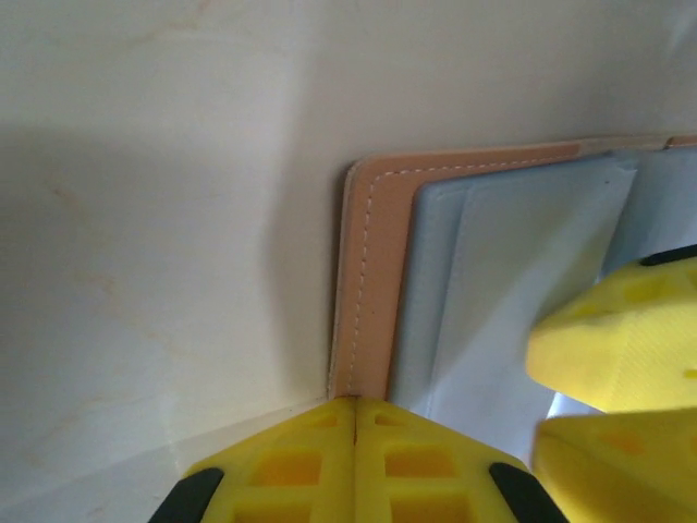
Prompt: Tell me the distance between the point at 200,467 and the point at 618,56. Use m. Answer in JSON.
Response: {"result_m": 0.118}

Prompt: Check whether the distance from the camera to the point at 435,122 exceeds 0.1m. Answer in JSON.
Response: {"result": false}

Prompt: Depth-wise, how much farther is the point at 618,56 than the point at 402,457? Use m. Answer in JSON.
Response: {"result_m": 0.025}

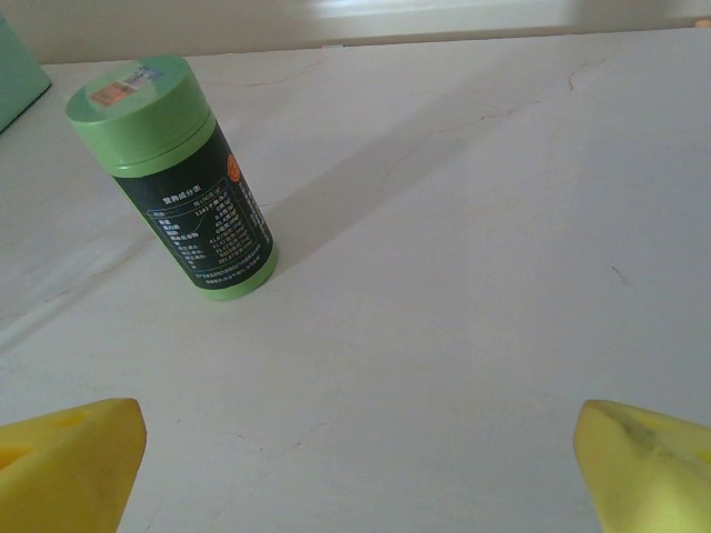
Prompt: Tell me the distance between the point at 137,514 and the point at 688,20. Use m. Answer in JSON.
Response: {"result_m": 0.485}

Prompt: Check whether the distance from the camera to the point at 147,481 exceeds 0.1m. Answer in JSON.
Response: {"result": true}

Prompt: Depth-wise, how much farther is the point at 688,20 than the point at 490,500? Use m. Answer in JSON.
Response: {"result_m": 0.197}

